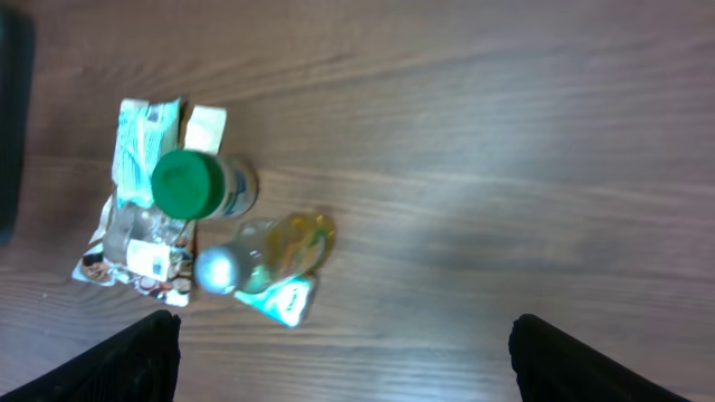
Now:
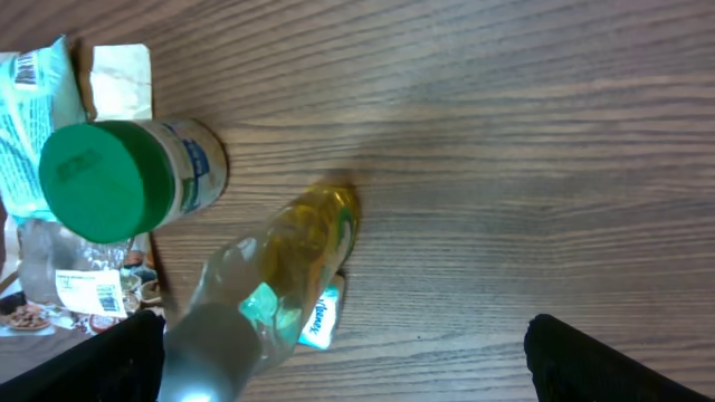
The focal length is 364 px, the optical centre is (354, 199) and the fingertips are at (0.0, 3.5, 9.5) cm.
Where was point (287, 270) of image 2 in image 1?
[276, 243]
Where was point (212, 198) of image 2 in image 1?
[243, 210]
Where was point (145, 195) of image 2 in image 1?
[208, 196]
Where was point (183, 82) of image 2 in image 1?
[243, 136]
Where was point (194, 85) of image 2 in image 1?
[249, 139]
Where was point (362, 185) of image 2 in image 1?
[338, 219]
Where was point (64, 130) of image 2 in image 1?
[173, 151]
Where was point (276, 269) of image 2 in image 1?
[272, 241]
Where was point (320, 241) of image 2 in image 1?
[298, 236]
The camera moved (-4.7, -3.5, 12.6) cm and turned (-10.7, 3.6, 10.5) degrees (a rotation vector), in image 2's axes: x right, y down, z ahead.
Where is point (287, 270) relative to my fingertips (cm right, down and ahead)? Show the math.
Same point in image 1: (276, 243)
Lens distortion: small
Corrected for the turn = (276, 243) rotated by (10.7, -3.6, -10.5) degrees = (256, 191)
Shift in y = 191 - 270 = -79 px
Pixels from centre = 191 - 199 = -8 px
Depth = (focal length * move down - pixels from centre * move ahead) / shift = (364 * (-3.5) - (-8) * 12.6) / (-79) = (-1274 - (-100.8)) / (-79) = -1173.2 / (-79) = 14.9 cm
Right of the camera = (x - centre x) * depth / focal length = (287 - 354) * 14.9 / 364 = -2.7 cm
Down from the camera = (y - centre y) * depth / focal length = (270 - 199) * 14.9 / 364 = 2.9 cm
Offset = (right, down, depth) - fingertips = (-2.7, 2.9, 14.9) - (0.0, 3.5, 9.5) = (-2.7, -0.6, 5.4) cm
Would closing now pinch that exact spot? no
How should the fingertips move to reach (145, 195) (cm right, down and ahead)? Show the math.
Same point in image 1: (208, 196)
Lens distortion: small
Corrected for the turn = (208, 196) rotated by (10.7, -3.6, -10.5) degrees = (174, 157)
Shift in y = 157 - 195 = -38 px
Pixels from centre = 157 - 199 = -42 px
Depth = (focal length * move down - pixels from centre * move ahead) / shift = (364 * (-3.5) - (-42) * 12.6) / (-38) = (-1274 - (-529.2)) / (-38) = -744.8 / (-38) = 19.6 cm
Right of the camera = (x - centre x) * depth / focal length = (145 - 354) * 19.6 / 364 = -11.3 cm
Down from the camera = (y - centre y) * depth / focal length = (195 - 199) * 19.6 / 364 = -0.2 cm
Offset = (right, down, depth) - fingertips = (-11.3, -0.2, 19.6) - (0.0, 3.5, 9.5) = (-11.3, -3.7, 10.1) cm
Would closing now pinch that exact spot? no
